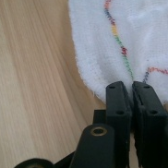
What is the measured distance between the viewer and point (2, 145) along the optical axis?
0.121 metres

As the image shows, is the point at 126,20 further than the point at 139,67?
Yes

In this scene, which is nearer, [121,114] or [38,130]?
[121,114]

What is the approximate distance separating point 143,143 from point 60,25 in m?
0.116

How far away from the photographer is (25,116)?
0.128 meters

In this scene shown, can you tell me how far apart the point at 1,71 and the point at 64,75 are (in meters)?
0.042

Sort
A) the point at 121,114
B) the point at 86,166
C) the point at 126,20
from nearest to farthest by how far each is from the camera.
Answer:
the point at 86,166, the point at 121,114, the point at 126,20

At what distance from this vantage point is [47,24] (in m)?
0.158

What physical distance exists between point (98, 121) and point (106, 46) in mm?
56

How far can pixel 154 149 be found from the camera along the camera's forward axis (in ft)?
0.235

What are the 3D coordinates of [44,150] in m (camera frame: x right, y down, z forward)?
(-0.022, 0.038, 0.118)

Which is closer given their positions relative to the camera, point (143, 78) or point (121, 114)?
point (121, 114)

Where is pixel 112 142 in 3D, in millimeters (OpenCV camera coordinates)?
(9, 18, 62)

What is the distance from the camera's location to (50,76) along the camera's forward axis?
0.456ft

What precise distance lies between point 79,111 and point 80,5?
0.079 metres

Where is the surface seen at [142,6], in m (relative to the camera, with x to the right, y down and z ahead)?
(0.047, -0.062, 0.155)

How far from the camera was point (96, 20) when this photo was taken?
13.8 centimetres

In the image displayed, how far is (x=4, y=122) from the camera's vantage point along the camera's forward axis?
4.99 inches

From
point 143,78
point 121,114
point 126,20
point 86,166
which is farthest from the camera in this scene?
point 126,20

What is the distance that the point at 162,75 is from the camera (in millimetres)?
109

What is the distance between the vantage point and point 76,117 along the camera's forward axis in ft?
0.413

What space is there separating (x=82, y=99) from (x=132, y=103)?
0.138ft

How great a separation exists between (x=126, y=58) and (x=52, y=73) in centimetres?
5.3
